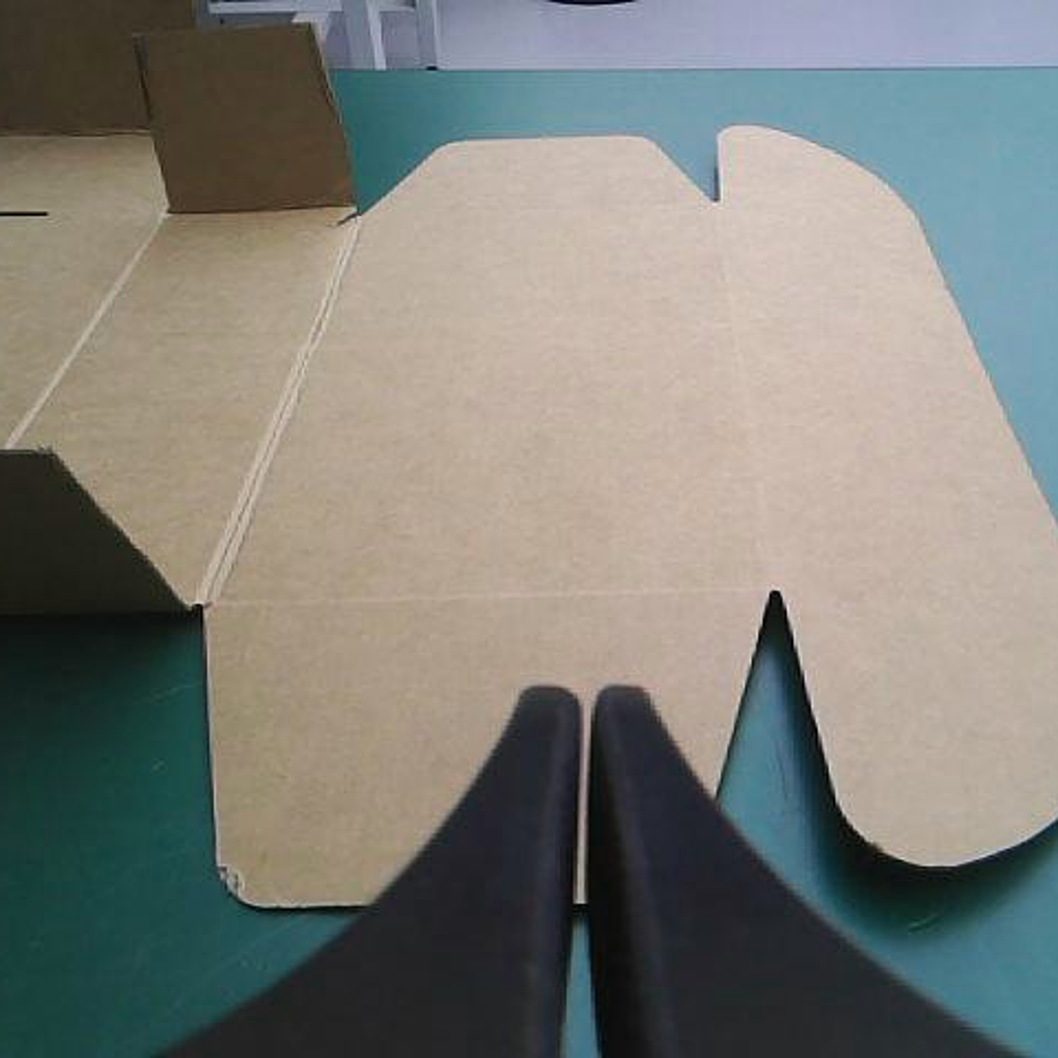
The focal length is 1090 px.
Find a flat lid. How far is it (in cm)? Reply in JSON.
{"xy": [527, 395], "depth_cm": 43.9}
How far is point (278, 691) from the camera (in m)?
0.33
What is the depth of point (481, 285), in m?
0.51
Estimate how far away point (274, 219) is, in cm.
55.4
